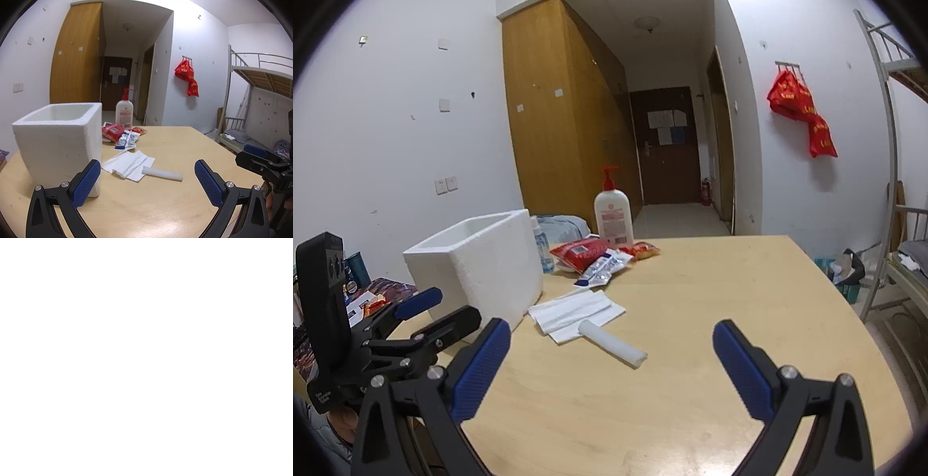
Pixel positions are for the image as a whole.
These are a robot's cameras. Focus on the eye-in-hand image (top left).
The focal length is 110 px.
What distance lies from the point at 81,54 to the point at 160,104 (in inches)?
60.57

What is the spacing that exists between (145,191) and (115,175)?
8.6 cm

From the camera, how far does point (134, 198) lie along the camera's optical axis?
0.662ft

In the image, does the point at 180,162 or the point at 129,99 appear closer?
the point at 180,162

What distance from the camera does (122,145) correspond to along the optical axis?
0.39 meters

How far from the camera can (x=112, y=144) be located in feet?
1.34

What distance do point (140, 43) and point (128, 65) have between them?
96.8 cm

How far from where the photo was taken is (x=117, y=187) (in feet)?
0.74

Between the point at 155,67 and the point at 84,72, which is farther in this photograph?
the point at 155,67

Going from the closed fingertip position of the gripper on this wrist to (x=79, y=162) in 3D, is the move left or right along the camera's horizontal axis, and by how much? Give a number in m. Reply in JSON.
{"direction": "left", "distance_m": 0.104}

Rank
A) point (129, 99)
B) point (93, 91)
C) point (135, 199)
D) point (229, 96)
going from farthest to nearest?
point (129, 99)
point (93, 91)
point (229, 96)
point (135, 199)

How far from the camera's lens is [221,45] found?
1.60 m

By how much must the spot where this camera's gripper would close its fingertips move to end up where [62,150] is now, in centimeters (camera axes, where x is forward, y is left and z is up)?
(0.0, 12.6, 0.0)

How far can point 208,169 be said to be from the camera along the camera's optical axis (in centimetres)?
8.6

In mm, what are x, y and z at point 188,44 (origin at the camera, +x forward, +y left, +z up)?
(1457, -714, 1426)

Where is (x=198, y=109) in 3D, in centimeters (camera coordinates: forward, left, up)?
(195.8, -96.5, 33.3)

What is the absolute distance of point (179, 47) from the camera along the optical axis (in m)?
1.44

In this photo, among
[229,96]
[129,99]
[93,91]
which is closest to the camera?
[229,96]

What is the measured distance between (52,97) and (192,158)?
6.370ft

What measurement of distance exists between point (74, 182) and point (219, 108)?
2.71 m

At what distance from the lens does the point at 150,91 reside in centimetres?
235.2

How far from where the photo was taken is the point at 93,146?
18.0 centimetres

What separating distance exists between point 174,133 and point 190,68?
4.880 feet

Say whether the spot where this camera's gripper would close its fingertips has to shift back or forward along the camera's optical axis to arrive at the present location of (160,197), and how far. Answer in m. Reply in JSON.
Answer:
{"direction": "forward", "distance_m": 0.080}

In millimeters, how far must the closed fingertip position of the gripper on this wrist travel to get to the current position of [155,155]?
252

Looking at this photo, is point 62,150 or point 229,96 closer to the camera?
point 62,150

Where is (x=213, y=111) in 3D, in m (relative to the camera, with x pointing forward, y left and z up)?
(2.103, -1.412, 0.334)
